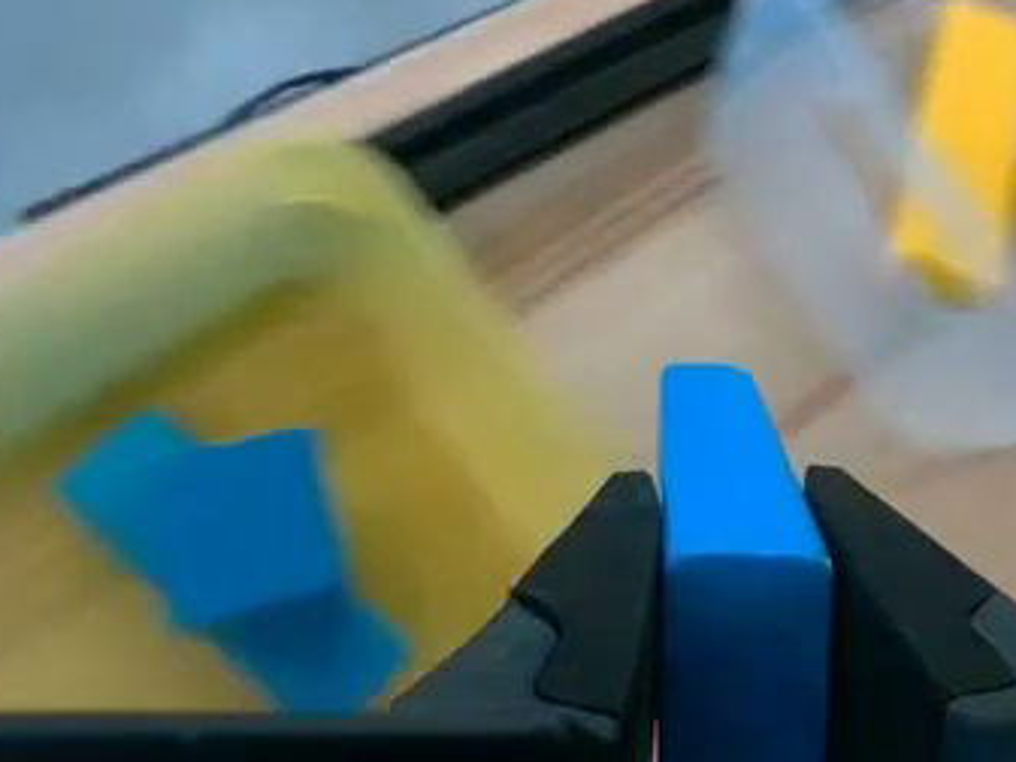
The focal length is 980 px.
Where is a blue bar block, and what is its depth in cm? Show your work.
Position in the image: (739, 560)
Endpoints: (663, 585), (830, 585)
Span in the image = 830 − 663 = 167 px
Real span ≈ 1.4 cm
Depth = focal length × real span ÷ span in the image = 980 × 1.4 ÷ 167 = 8.2 cm
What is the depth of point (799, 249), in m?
0.267
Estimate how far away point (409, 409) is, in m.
0.229
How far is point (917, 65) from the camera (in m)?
0.297
